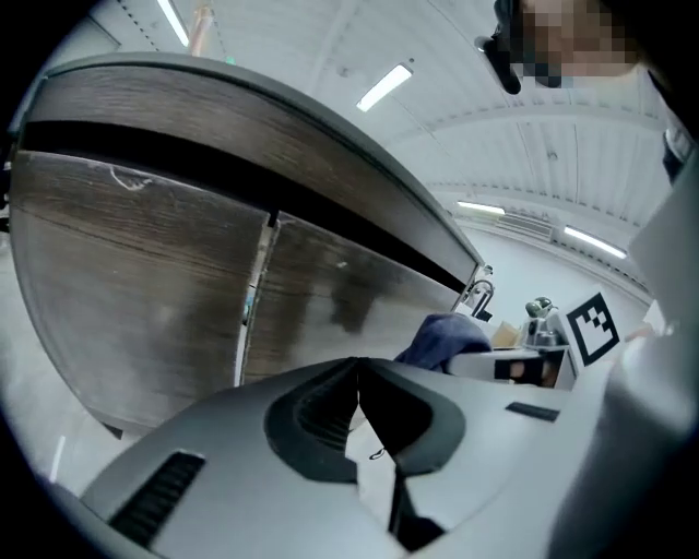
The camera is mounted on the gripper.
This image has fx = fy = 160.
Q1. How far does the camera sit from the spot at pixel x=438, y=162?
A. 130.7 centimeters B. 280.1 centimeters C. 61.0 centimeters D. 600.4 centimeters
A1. B

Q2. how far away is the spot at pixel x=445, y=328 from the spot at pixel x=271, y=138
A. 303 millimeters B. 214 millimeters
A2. B

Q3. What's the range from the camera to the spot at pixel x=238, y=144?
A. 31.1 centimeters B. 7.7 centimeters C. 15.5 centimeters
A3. B

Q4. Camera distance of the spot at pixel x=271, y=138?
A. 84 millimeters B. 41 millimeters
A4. A

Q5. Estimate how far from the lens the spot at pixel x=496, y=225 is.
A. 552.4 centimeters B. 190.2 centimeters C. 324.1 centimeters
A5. C

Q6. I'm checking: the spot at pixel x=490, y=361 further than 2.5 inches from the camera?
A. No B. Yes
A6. B

